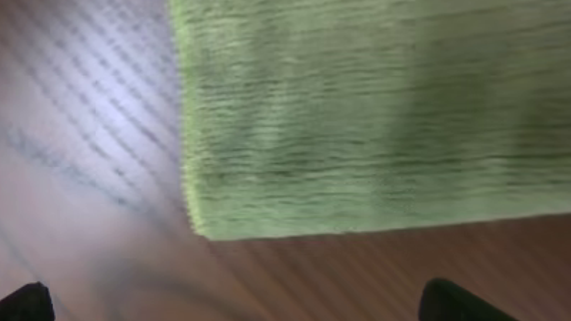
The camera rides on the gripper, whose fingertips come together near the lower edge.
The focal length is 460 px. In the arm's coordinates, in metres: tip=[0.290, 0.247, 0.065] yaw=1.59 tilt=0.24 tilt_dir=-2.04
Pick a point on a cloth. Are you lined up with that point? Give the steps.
Cloth: pixel (434, 36)
Spot straight below the gripper: (274, 180)
Offset right in the image ≈ 0.047 m
Offset up in the image ≈ 0.052 m
Image right, in the arm's axes = (cos(yaw), sin(yaw)) = (cos(1.59), sin(1.59)) = (-0.019, 1.000)
Image up, in the arm's axes = (-sin(yaw), cos(yaw)) = (-1.000, -0.019)
Move = offset right · image right + offset up · image up = 0.047 · (-0.019, 1.000) + 0.052 · (-1.000, -0.019) = (-0.053, 0.046) m
Target = tip + move = (0.290, 0.247) + (-0.053, 0.046) = (0.237, 0.293) m
Length of the move = √((-0.053)² + 0.046²) = 0.070 m
Lined up (within 0.02 m)? 0.070 ≥ 0.02, so no
